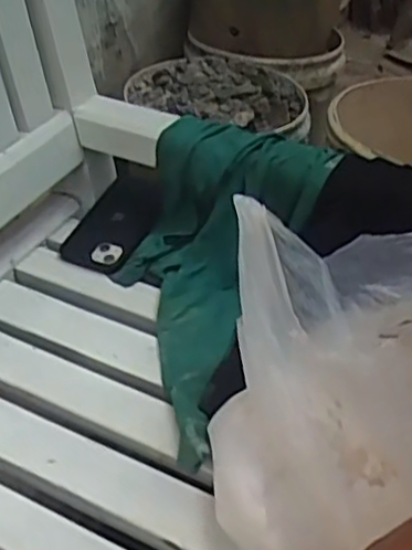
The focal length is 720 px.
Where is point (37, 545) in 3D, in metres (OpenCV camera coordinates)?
(-0.125, 0.199, 0.546)

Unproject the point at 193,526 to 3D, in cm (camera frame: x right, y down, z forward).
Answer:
(-0.9, 19.1, 56.3)

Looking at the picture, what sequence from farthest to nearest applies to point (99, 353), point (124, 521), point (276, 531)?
point (99, 353)
point (124, 521)
point (276, 531)

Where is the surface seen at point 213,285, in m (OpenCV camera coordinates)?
(0.008, 0.011, 0.762)

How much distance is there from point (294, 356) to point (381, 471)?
0.099 metres

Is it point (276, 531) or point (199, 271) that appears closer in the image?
point (276, 531)

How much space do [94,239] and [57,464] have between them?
28.1cm

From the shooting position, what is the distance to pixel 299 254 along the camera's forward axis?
58.1 centimetres

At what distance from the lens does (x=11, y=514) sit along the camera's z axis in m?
0.563

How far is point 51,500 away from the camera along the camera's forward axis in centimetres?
57.8

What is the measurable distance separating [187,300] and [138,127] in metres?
0.200

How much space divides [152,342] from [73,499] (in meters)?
0.174

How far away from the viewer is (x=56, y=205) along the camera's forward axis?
0.856 meters

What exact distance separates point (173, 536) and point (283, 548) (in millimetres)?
93

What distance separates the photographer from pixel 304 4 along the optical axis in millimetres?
1299

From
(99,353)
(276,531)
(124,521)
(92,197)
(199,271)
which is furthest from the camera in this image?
(92,197)

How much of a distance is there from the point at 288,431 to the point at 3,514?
23.0 centimetres

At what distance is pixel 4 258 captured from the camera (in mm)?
785

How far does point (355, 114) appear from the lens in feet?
3.742

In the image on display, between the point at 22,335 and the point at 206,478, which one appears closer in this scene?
the point at 206,478

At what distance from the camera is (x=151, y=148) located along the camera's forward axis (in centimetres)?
77.9

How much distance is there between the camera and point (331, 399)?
1.707 feet

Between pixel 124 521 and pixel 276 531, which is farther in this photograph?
pixel 124 521
